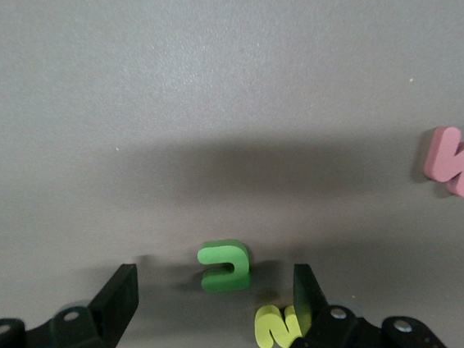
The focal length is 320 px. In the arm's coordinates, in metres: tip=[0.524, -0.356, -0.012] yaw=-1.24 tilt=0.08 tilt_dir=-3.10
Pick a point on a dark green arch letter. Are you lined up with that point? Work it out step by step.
Dark green arch letter: at (241, 264)
Where the gripper would land: (215, 274)
Offset right in the image: about 0.014 m
Offset up in the image: about 0.010 m
Image right, in the arm's axes = (cos(yaw), sin(yaw)) = (cos(-1.24), sin(-1.24)) = (0.325, -0.946)
Image up, in the arm's axes = (-sin(yaw), cos(yaw)) = (0.946, 0.325)
Move = offset right * image right + offset up * image up = 0.014 * (0.325, -0.946) + 0.010 * (0.946, 0.325) = (0.014, -0.010) m
New position = tip + move = (0.524, -0.356) + (0.014, -0.010) = (0.538, -0.366) m
Length of the move = sqrt(0.014^2 + (-0.010)^2) = 0.017 m
Lined up (within 0.02 m)? 0.017 < 0.02, so yes
